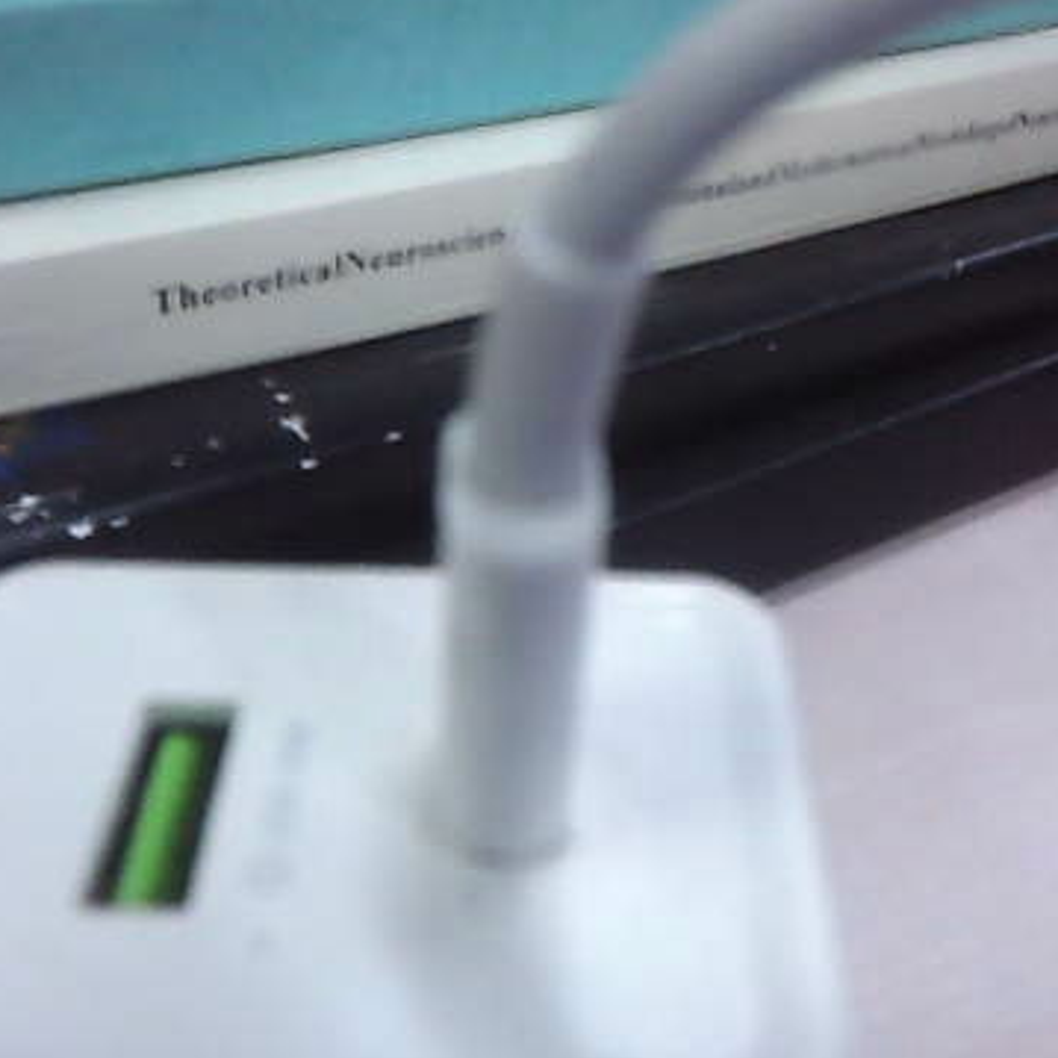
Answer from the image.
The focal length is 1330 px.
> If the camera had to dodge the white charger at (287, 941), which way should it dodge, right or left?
right
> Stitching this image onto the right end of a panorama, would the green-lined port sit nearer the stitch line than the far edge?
yes
